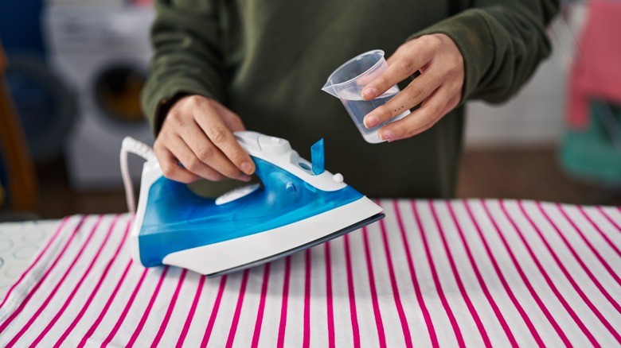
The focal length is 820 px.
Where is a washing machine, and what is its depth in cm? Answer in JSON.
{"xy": [100, 84], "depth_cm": 371.4}
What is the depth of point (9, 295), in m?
1.432
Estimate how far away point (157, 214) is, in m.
1.503
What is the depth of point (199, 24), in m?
1.763
